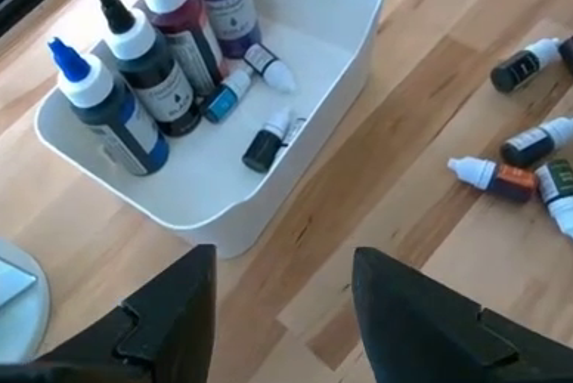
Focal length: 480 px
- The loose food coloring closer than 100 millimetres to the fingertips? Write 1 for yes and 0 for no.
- 0
